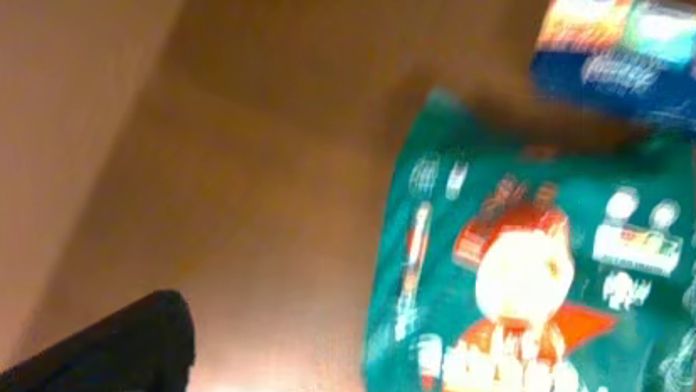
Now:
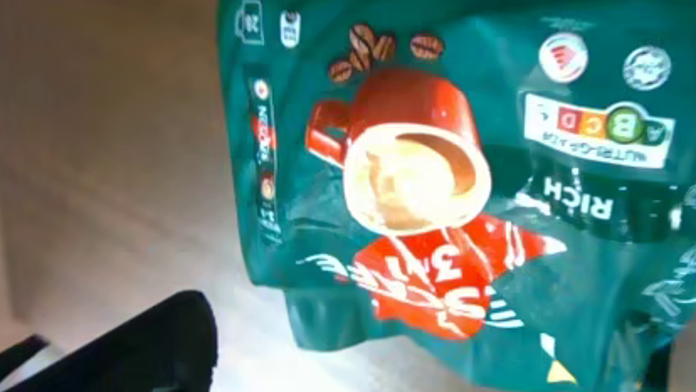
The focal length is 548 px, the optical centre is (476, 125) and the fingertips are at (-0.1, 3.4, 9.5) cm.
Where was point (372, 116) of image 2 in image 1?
[508, 229]
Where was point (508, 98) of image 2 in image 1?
[588, 226]
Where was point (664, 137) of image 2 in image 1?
[675, 252]
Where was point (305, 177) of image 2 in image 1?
[447, 270]
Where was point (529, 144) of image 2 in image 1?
[597, 256]
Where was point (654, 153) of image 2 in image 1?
[670, 261]
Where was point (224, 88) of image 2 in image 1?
[388, 214]
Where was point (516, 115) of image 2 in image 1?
[591, 237]
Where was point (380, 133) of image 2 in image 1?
[511, 239]
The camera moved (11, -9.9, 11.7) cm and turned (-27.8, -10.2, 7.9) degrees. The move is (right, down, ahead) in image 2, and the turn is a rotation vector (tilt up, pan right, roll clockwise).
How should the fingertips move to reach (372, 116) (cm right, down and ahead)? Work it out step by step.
Match in image 1: (508, 229)
Lens distortion: small
With the camera's turn undone = (508, 229) rotated by (27.8, 10.2, -7.9) degrees = (608, -57)
Parallax in x = 608 - 372 = 236 px
Pixels from centre = 608 - 476 = 132 px
Depth = (focal length * move right - pixels from centre * move ahead) / parallax = (548 * 11 - 132 * 11.7) / 236 = (6028 - 1544.4) / 236 = 4483.6 / 236 = 19.0 cm
Right of the camera = (x - centre x) * depth / focal length = (372 - 476) * 19.0 / 548 = -3.6 cm
Down from the camera = (y - centre y) * depth / focal length = (116 - 125) * 19.0 / 548 = -0.3 cm
From the fingertips = (right, down, depth) - fingertips = (-3.6, -0.3, 19.0) - (-0.1, 3.4, 9.5) = (-3.5, -3.7, 9.5) cm
Between the fingers? no
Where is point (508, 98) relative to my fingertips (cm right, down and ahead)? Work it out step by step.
Match in image 1: (588, 226)
Lens distortion: small
With the camera's turn undone = (588, 226) rotated by (27.8, 10.2, -7.9) degrees = (697, -74)
Parallax in x = 697 - 508 = 189 px
Pixels from centre = 697 - 476 = 221 px
Depth = (focal length * move right - pixels from centre * move ahead) / parallax = (548 * 11 - 221 * 11.7) / 189 = (6028 - 2585.7) / 189 = 3442.3 / 189 = 18.2 cm
Right of the camera = (x - centre x) * depth / focal length = (508 - 476) * 18.2 / 548 = 1.1 cm
Down from the camera = (y - centre y) * depth / focal length = (98 - 125) * 18.2 / 548 = -0.9 cm
From the fingertips = (right, down, depth) - fingertips = (1.1, -0.9, 18.2) - (-0.1, 3.4, 9.5) = (1.2, -4.3, 8.7) cm
Between the fingers? no
